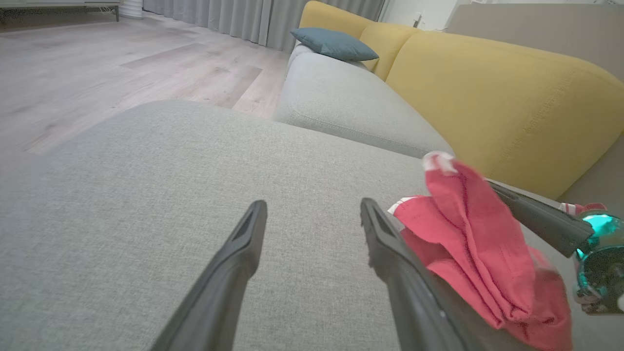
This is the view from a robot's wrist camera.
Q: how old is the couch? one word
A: unknown
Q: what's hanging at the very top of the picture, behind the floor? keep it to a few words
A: grey curtains
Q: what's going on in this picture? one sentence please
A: a gripper is over a grey sofa seat with a yellow backrest, with a crumpled red cloth on the right, another gripper reaching in beside it, and a cushion further back.
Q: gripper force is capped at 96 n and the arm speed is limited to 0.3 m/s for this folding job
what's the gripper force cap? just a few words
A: 96 n
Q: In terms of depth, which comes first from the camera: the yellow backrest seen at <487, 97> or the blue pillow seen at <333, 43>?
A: the yellow backrest
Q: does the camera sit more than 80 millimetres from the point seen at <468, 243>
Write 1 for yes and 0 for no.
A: 1
